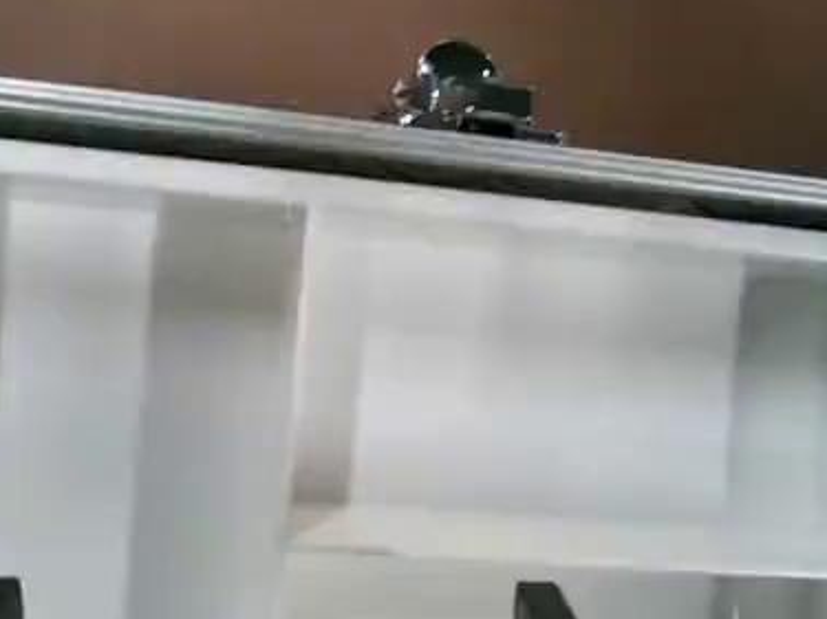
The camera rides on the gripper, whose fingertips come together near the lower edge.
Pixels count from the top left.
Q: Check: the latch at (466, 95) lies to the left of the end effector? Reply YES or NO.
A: NO.
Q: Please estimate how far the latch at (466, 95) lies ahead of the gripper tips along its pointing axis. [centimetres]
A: The latch at (466, 95): 2.2 cm.
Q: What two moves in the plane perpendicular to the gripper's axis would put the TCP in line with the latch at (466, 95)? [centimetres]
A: It's 3.6 cm to the right and 9.2 cm up.
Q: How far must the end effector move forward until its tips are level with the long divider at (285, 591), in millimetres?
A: Around 35 mm to go.
